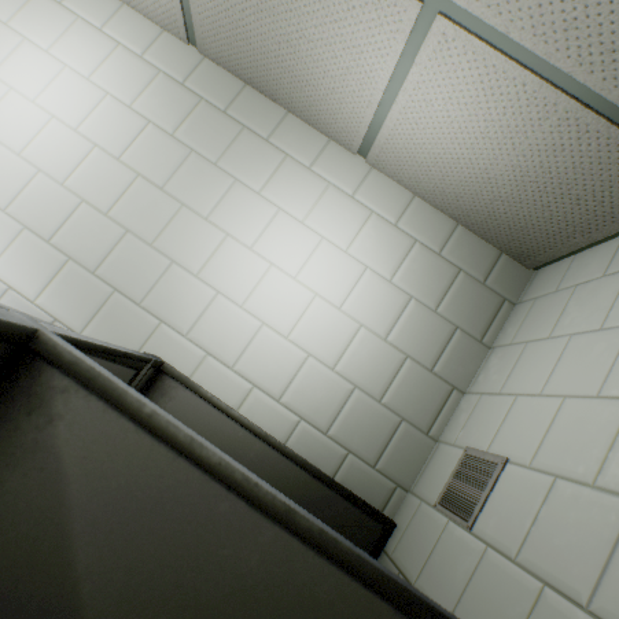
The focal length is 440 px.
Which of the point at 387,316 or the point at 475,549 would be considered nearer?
the point at 475,549

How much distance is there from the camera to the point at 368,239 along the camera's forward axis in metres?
2.10

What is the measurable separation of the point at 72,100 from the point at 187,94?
1.79 ft

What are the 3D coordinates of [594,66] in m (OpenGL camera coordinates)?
(0.75, 0.65, -1.21)

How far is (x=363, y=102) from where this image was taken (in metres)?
1.81

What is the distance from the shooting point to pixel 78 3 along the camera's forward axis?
2.12 meters

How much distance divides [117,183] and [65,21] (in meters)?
0.90

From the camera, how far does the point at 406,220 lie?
214 cm

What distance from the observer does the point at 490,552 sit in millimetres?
1260

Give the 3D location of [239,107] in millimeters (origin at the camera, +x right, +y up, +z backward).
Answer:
(-351, 993, -2133)

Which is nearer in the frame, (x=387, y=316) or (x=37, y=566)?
(x=37, y=566)

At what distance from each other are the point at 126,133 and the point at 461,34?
4.92 feet

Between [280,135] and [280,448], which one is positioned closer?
[280,448]

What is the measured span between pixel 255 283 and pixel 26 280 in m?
1.01

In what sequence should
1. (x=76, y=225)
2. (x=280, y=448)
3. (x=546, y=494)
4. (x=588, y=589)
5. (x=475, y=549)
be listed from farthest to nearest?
(x=76, y=225) → (x=280, y=448) → (x=475, y=549) → (x=546, y=494) → (x=588, y=589)

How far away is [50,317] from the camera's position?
1851 millimetres

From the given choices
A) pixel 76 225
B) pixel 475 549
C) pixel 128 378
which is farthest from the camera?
pixel 76 225

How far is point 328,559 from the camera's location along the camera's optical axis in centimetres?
72

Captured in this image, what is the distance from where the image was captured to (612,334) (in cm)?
138

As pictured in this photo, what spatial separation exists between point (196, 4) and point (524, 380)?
2034 mm

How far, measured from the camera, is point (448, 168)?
1869 millimetres

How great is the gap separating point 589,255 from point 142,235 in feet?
6.17

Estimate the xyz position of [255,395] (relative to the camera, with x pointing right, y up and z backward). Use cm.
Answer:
(-24, -38, -191)
